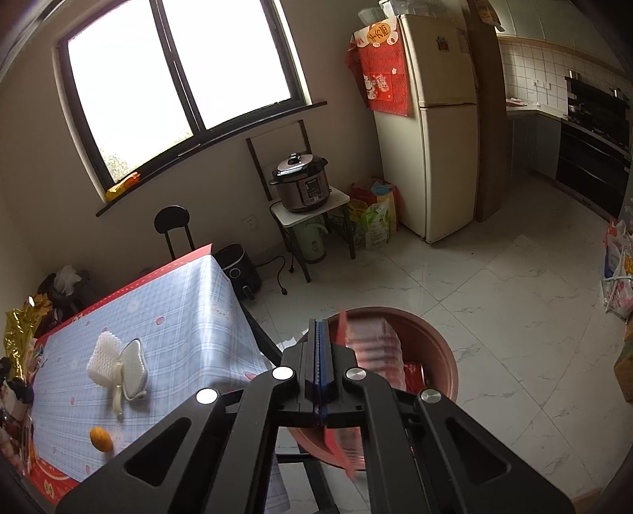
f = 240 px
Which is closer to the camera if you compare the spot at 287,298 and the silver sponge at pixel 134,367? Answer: silver sponge at pixel 134,367
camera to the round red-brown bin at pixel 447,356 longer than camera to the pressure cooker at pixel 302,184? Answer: No.
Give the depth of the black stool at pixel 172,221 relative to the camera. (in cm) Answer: 100.6
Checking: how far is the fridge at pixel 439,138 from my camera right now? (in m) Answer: 1.001
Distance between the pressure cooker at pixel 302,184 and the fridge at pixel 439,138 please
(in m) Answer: 0.743
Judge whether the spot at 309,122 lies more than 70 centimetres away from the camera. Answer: Yes.
